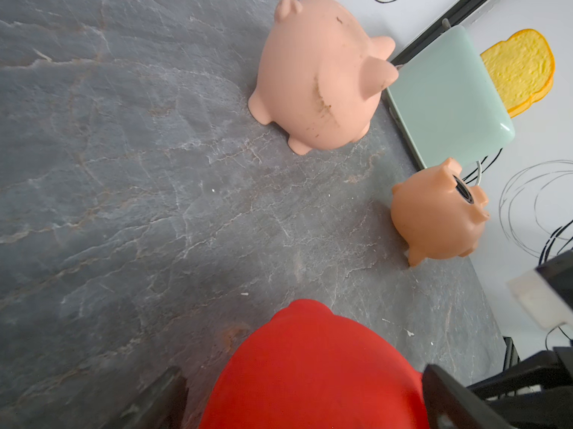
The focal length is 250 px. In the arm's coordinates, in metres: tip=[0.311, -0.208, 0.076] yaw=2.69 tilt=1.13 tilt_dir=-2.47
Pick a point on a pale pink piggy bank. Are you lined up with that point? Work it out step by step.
Pale pink piggy bank: pixel (325, 74)
Going straight down, the gripper lands at: (302, 371)
Error right in the image ≈ 0.021 m
Error up in the image ≈ 0.187 m
Image right, in the arm's axes = (cos(yaw), sin(yaw)) = (cos(2.69), sin(2.69)) = (-0.900, 0.436)
Image up, in the arm's axes = (-sin(yaw), cos(yaw)) = (-0.436, -0.900)
Move = error right · image right + error up · image up = 0.021 · (-0.900, 0.436) + 0.187 · (-0.436, -0.900) = (-0.100, -0.159) m
Target = tip + move = (0.311, -0.208) + (-0.100, -0.159) = (0.211, -0.367) m
Distance to move = √((-0.100)² + (-0.159)²) = 0.188 m
Lined up (within 0.02 m)? 0.188 ≥ 0.02, so no
